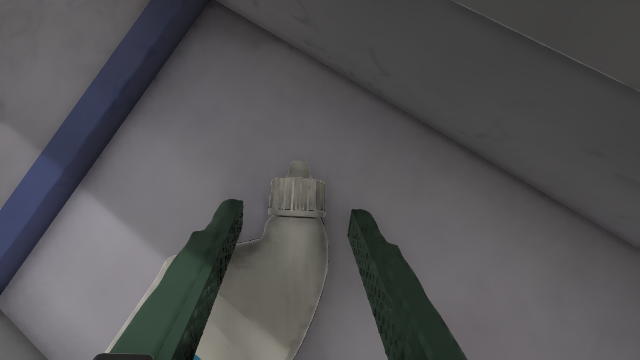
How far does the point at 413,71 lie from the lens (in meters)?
0.173

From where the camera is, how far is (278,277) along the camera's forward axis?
155 mm

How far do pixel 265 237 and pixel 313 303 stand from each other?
4.4 cm

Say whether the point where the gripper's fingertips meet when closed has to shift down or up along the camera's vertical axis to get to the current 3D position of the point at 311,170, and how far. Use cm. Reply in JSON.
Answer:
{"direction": "up", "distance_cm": 2.9}

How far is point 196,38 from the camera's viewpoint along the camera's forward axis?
0.877 ft

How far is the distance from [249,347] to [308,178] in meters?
0.090

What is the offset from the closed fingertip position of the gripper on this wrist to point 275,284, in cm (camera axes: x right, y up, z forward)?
(-1.0, -3.3, -1.2)

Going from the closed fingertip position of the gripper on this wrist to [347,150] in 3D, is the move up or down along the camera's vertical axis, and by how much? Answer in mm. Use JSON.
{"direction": "up", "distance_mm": 44}

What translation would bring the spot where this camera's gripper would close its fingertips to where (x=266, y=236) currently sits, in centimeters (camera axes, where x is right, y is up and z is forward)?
(-1.7, -1.0, -0.1)

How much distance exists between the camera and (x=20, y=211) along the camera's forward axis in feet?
0.812

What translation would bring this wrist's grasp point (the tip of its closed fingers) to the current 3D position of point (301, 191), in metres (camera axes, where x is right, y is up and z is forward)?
(0.003, 0.015, -0.005)

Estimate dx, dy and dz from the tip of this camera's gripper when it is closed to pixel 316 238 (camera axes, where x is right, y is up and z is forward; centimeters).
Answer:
(1.1, -1.0, -0.4)

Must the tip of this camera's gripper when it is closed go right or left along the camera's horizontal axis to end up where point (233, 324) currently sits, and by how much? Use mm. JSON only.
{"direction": "left", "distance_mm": 31}

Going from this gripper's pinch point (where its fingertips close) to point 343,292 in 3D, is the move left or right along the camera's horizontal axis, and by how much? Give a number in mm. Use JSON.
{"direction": "right", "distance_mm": 30}

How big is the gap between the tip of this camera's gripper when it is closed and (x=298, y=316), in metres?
0.051

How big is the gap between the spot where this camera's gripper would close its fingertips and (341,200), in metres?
0.070

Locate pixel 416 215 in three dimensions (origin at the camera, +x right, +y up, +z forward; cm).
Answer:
(7.1, -2.6, 22.0)

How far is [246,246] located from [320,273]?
43 mm

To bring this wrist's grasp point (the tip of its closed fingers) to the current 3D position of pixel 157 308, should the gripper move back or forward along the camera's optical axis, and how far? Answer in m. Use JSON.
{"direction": "back", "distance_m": 0.085}

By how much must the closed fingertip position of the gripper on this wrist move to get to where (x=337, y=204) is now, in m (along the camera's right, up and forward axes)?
(0.026, 0.002, 0.063)
